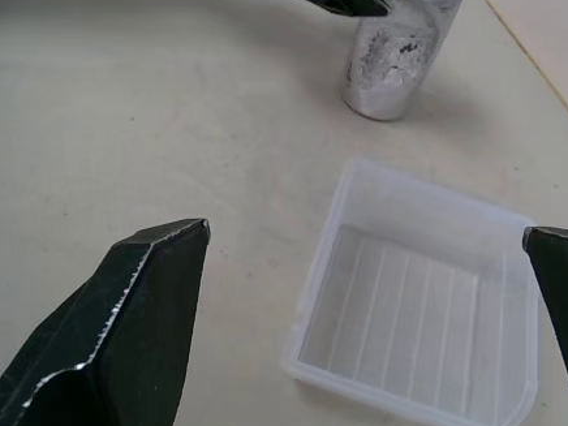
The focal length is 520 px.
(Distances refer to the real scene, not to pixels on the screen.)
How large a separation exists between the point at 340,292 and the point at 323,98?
0.140m

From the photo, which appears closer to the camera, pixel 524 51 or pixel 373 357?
pixel 373 357

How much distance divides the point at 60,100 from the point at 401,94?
0.201 m

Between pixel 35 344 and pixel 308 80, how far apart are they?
1.001 feet

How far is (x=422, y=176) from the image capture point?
0.312 m

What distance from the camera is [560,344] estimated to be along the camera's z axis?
0.289 feet

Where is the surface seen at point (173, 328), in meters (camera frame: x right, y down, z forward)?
(-0.017, 0.018, 0.084)

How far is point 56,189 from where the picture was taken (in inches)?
10.63

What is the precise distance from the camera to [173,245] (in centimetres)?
8.4

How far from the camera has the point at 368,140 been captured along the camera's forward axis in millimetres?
323

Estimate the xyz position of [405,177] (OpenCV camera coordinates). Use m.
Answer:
(0.074, -0.022, 0.309)

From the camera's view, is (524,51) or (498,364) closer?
(498,364)

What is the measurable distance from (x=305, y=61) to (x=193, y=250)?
0.286 metres

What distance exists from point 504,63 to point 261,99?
206 mm

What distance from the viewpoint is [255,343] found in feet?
0.780

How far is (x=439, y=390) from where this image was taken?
0.239 m

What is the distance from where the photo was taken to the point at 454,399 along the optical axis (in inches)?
9.34

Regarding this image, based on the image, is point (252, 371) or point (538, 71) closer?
point (252, 371)

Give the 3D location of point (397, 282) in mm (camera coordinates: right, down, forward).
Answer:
(60, 36, 270)

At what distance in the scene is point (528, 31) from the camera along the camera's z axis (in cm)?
42.5

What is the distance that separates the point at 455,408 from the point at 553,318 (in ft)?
0.534
